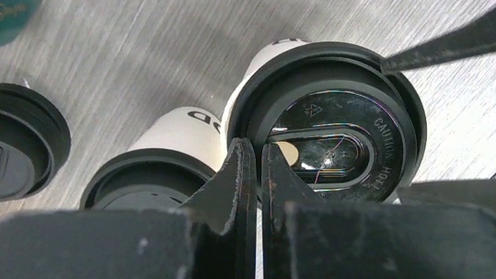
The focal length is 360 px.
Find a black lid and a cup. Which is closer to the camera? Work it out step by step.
Black lid: at (20, 135), depth ≈ 25.9 cm
Cup: at (176, 156), depth ≈ 19.4 cm
Compare the depths: 19.4 < 25.9
Closer: cup
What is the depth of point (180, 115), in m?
0.27
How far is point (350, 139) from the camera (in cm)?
14.7
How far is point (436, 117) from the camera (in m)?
0.31
